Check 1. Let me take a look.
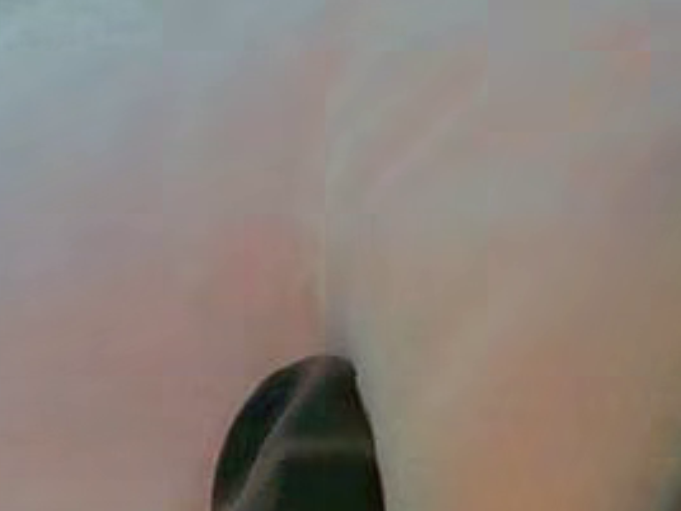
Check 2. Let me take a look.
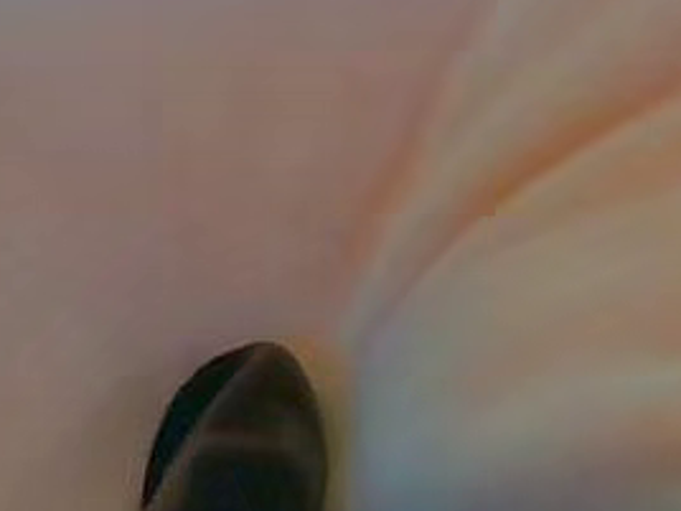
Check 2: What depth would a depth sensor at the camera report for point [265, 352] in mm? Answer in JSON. {"estimate_mm": 85}
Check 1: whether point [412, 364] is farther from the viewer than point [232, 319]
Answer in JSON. {"estimate": false}
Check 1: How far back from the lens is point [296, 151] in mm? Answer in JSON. {"estimate_mm": 120}
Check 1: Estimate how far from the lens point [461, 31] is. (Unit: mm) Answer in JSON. {"estimate_mm": 117}
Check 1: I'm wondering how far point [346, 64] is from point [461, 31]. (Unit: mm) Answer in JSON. {"estimate_mm": 15}
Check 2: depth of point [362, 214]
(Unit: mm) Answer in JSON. {"estimate_mm": 103}
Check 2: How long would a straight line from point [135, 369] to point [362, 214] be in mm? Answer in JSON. {"estimate_mm": 28}
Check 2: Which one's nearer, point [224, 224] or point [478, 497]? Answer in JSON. {"estimate": "point [478, 497]"}
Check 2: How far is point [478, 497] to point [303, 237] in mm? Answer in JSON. {"estimate_mm": 43}
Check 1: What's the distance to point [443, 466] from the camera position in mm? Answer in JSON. {"estimate_mm": 64}
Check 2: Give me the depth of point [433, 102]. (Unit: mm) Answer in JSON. {"estimate_mm": 102}
